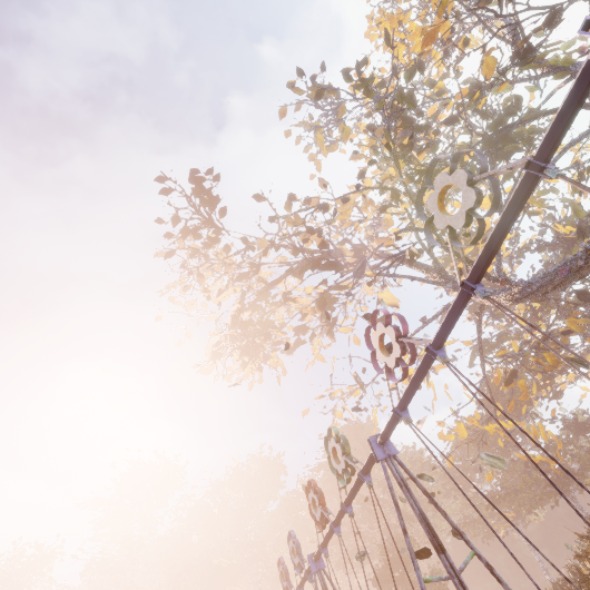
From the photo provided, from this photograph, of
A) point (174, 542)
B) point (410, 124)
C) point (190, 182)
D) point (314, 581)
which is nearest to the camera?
point (314, 581)

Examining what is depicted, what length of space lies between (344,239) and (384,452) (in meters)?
9.01

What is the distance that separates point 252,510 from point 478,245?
2534 inches

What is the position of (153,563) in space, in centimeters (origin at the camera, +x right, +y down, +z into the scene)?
(-2232, 4243, 5832)

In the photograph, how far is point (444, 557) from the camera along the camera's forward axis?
504 cm

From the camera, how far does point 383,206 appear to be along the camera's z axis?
688 inches

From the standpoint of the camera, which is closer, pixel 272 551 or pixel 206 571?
pixel 206 571

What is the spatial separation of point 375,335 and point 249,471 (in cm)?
7489

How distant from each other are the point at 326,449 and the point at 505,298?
11600mm

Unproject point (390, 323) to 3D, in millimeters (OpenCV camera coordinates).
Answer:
(1536, 449, 5681)

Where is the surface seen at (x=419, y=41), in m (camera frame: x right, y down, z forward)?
(7.54, -15.35, 20.91)

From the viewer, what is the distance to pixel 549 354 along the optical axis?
19.8 m

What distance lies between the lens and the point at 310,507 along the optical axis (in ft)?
32.3

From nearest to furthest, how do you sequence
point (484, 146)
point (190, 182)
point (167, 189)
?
point (484, 146) < point (167, 189) < point (190, 182)

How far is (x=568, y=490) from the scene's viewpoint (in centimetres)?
3676

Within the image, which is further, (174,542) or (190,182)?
(174,542)

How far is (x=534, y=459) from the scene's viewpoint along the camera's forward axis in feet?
68.4

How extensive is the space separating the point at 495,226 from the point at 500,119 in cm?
1401

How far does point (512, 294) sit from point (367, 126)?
459 inches

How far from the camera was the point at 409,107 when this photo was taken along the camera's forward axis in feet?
44.4

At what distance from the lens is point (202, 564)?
167ft

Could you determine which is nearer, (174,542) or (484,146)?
(484,146)

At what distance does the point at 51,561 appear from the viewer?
54.0 metres
